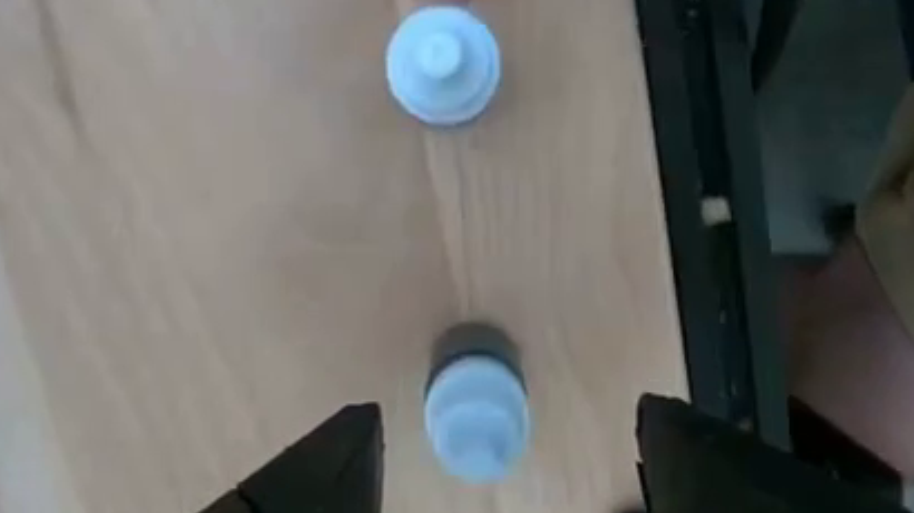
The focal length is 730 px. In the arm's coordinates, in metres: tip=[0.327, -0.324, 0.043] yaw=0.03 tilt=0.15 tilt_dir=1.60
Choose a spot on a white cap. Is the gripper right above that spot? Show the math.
White cap: at (473, 407)
Going straight down, the gripper lands at: (503, 410)
Gap right in the picture ≈ -0.004 m
Gap up in the picture ≈ 0.000 m
Picture right, in the arm's axes = (cos(yaw), sin(yaw)) = (cos(0.03), sin(0.03)) = (1.000, 0.030)
Picture up, in the arm's axes = (-sin(yaw), cos(yaw)) = (-0.030, 1.000)
Move = gap right × picture right + gap up × picture up = -0.004 × (1.000, 0.030) + 0.000 × (-0.030, 1.000) = (-0.004, 0.000) m
Target = tip + move = (0.327, -0.324) + (-0.004, 0.000) = (0.323, -0.324) m
Distance to move = √((-0.004)² + 0.000²) = 0.004 m
Lined up (within 0.02 m)? 0.004 < 0.02, so yes
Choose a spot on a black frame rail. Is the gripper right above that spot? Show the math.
Black frame rail: at (681, 148)
Going straight down, the gripper lands at: (503, 410)
Gap right in the picture ≈ 0.036 m
Gap up in the picture ≈ 0.040 m
Picture right, in the arm's axes = (cos(yaw), sin(yaw)) = (cos(0.03), sin(0.03)) = (1.000, 0.030)
Picture up, in the arm's axes = (-sin(yaw), cos(yaw)) = (-0.030, 1.000)
Move = gap right × picture right + gap up × picture up = 0.036 × (1.000, 0.030) + 0.040 × (-0.030, 1.000) = (0.035, 0.041) m
Target = tip + move = (0.327, -0.324) + (0.035, 0.041) = (0.362, -0.283) m
Distance to move = √(0.035² + 0.041²) = 0.054 m
Lined up (within 0.02 m)? 0.054 ≥ 0.02, so no
